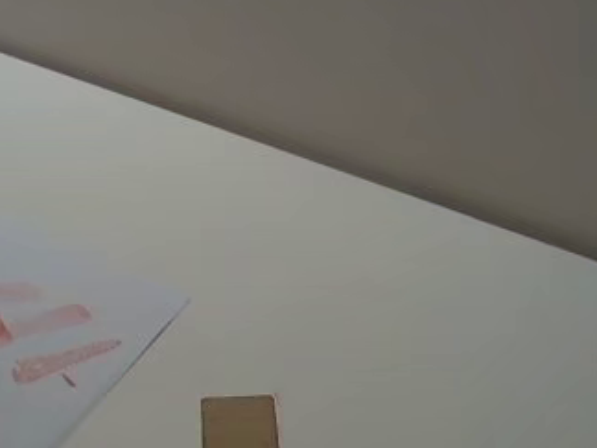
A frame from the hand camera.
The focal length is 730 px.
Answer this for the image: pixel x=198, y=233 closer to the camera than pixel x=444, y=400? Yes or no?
no
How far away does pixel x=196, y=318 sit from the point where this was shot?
29.2 cm, roughly.
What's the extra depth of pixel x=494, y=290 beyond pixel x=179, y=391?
8.1 cm, approximately.
